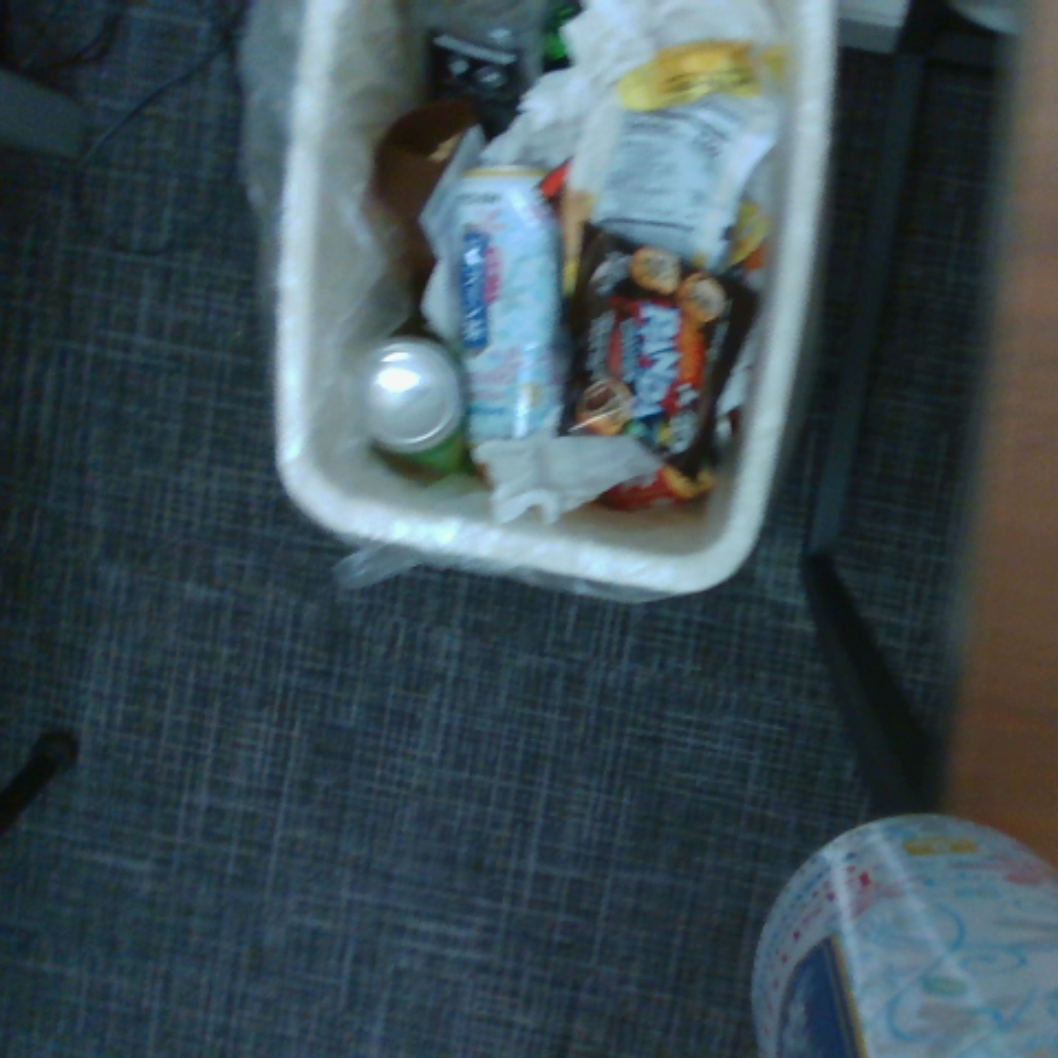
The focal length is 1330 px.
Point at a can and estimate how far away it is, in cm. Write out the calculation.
Location: (510, 247)
Edge pixels: (504, 168), (512, 436)
Span in the image = √((512 − 504)² + (436 − 168)²) = 268 px
Actual span ≈ 13.2 cm
Distance from the camera = focal length × actual span / span in the image = 1330 × 13.2 / 268 = 65.5 cm
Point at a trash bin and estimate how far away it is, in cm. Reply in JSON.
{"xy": [338, 303], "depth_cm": 62.0}
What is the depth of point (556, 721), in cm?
101.2
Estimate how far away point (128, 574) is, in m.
1.024
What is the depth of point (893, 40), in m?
0.893
